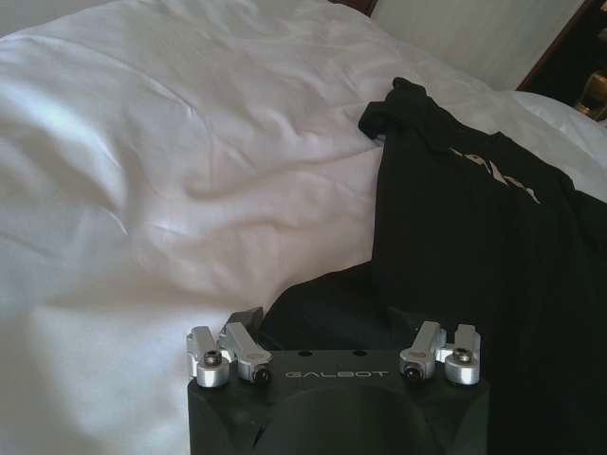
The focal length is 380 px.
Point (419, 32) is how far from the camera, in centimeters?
316.0 centimeters
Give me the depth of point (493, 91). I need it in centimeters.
142.4 centimeters
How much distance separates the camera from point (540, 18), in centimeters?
302.8 centimeters
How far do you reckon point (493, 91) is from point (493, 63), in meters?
2.261 meters
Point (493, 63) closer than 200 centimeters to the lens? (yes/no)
no
